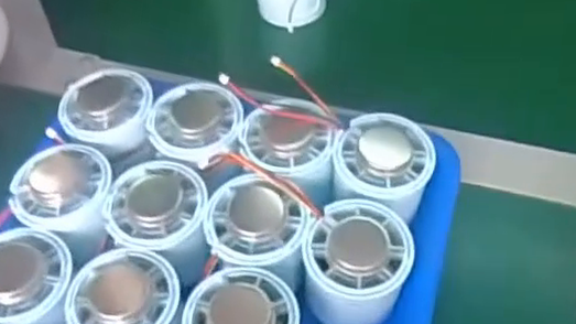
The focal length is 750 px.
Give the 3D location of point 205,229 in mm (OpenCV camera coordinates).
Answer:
(-43, 35, 394)

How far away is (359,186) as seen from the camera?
1.328 ft

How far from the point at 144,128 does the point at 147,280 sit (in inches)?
3.84

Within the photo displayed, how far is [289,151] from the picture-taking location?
1.374ft

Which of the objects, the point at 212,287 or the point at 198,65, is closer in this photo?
the point at 212,287

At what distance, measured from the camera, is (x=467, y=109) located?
0.78m

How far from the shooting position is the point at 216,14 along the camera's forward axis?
2.747 feet

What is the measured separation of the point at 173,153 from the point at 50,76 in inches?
6.44

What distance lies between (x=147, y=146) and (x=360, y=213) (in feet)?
0.44

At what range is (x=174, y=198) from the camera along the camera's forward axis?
15.95 inches

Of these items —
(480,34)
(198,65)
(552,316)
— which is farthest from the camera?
(198,65)

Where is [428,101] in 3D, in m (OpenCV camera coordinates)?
(0.146, -0.062, 0.777)

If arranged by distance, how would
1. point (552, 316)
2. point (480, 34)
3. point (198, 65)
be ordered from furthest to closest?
point (198, 65) > point (480, 34) > point (552, 316)

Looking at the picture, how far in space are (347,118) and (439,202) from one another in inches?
2.79

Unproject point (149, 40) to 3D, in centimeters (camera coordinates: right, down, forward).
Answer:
(-15.2, -13.4, 82.9)

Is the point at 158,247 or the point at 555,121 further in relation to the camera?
the point at 555,121

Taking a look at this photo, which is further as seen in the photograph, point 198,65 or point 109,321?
point 198,65

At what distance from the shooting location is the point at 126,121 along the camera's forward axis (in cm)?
43.9

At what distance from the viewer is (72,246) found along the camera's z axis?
0.39 meters

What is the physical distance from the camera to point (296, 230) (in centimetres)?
38.8

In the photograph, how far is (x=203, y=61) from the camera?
84.9 cm

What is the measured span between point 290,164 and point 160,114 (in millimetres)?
84

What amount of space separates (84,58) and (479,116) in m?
0.42
